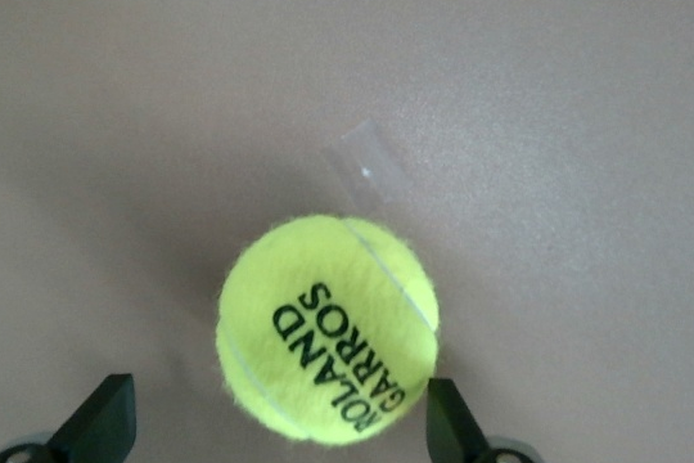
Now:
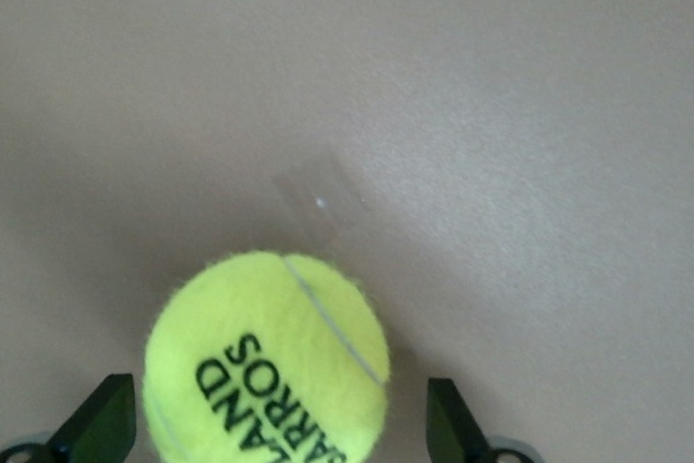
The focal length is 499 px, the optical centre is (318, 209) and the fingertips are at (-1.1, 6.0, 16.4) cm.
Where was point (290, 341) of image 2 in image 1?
[356, 289]
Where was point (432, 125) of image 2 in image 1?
[470, 98]
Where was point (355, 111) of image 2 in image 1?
[397, 86]
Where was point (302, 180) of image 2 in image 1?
[349, 151]
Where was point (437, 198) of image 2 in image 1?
[476, 167]
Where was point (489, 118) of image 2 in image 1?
[524, 91]
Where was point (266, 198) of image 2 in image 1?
[315, 169]
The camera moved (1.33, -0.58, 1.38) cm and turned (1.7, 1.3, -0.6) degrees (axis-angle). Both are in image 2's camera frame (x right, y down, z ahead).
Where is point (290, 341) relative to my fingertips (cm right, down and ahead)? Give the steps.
In image 1: (356, 289)
Lens distortion: small
Without the rotation = (356, 289) rotated by (-1.7, -1.3, 0.6) degrees = (344, 304)
Shift in x = 344 - 290 = 54 px
Pixels from centre = 344 - 318 = 26 px
Depth = (focal length * move right - pixels from centre * move ahead) / shift = (499 * 1.33 - 26 * 1.38) / 54 = (663.67 - 35.88) / 54 = 627.79 / 54 = 11.6 cm
Right of the camera = (x - centre x) * depth / focal length = (290 - 318) * 11.6 / 499 = -0.7 cm
Down from the camera = (y - centre y) * depth / focal length = (341 - 209) * 11.6 / 499 = 3.1 cm
Offset = (right, down, depth) - fingertips = (-0.7, 3.1, 11.6) - (-1.1, 6.0, 16.4) = (0.4, -2.9, -4.8) cm
Between the fingers? no
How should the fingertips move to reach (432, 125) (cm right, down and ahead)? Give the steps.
In image 1: (470, 98)
Lens distortion: small
Without the rotation = (470, 98) rotated by (-1.7, -1.3, 0.6) degrees = (458, 116)
Shift in x = 458 - 432 = 26 px
Pixels from centre = 458 - 318 = 140 px
Depth = (focal length * move right - pixels from centre * move ahead) / shift = (499 * 1.33 - 140 * 1.38) / 26 = (663.67 - 193.2) / 26 = 470.47 / 26 = 18.1 cm
Right of the camera = (x - centre x) * depth / focal length = (432 - 318) * 18.1 / 499 = 4.1 cm
Down from the camera = (y - centre y) * depth / focal length = (125 - 209) * 18.1 / 499 = -3.0 cm
Offset = (right, down, depth) - fingertips = (4.1, -3.0, 18.1) - (-1.1, 6.0, 16.4) = (5.2, -9.0, 1.7) cm
Between the fingers? no
